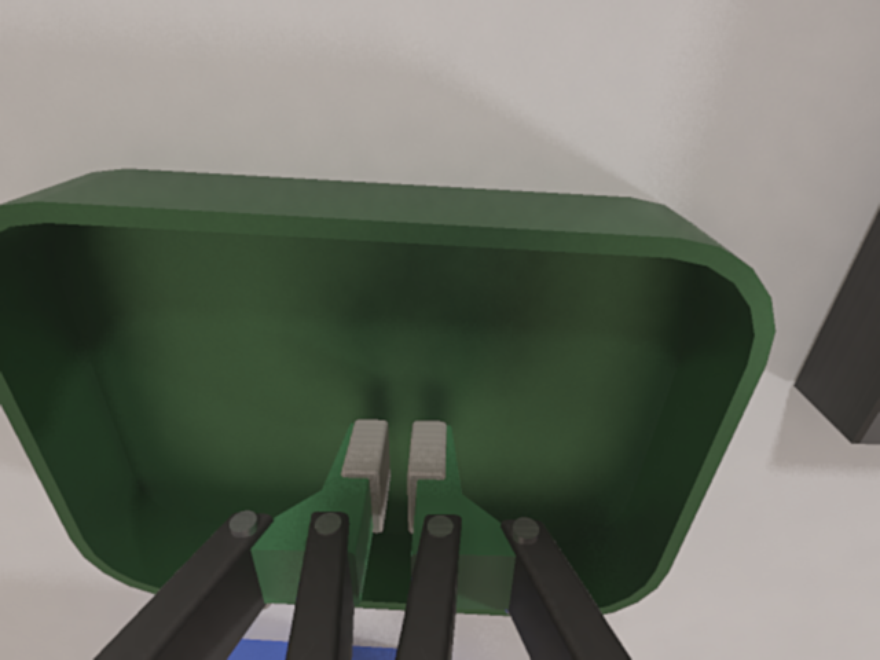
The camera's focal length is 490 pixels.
In this wrist-cam shot, is the tray located at 333,334 on the left or the right side of the fingers?
Hmm, left.
How far is point 175,102 displaced sideways from the gripper fingers?
It comes to 4.0 cm left.
how far is point 876,37 away from the gripper tips
I'd put it at 12.0 cm.
fingertips to the tray located at 333,334, forward component along the approach axis only?
The tray located at 333,334: 0.7 cm.
